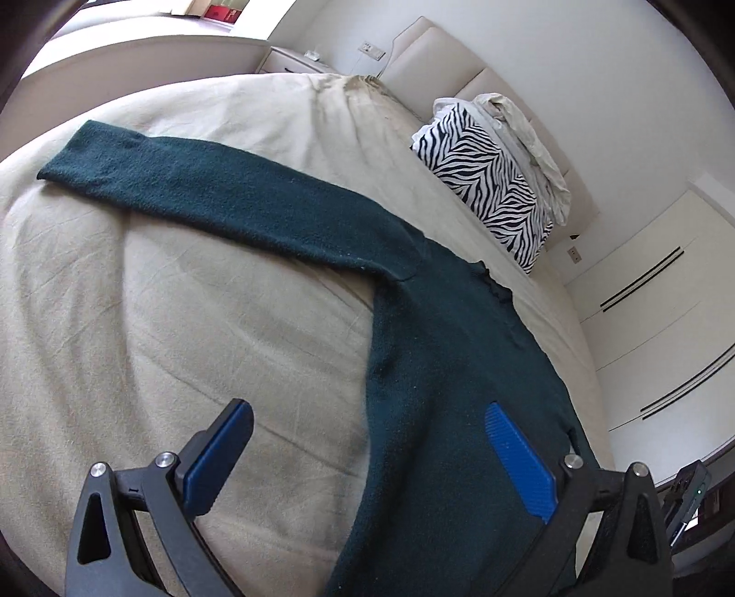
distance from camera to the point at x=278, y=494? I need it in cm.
Approx. 12.5 centimetres.
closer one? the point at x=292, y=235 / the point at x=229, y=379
The point at x=229, y=379.
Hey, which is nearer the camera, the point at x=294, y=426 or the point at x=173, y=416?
The point at x=173, y=416.
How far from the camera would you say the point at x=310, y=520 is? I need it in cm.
Approx. 12.6 centimetres.
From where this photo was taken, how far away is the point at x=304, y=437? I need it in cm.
Approx. 15.3 centimetres.
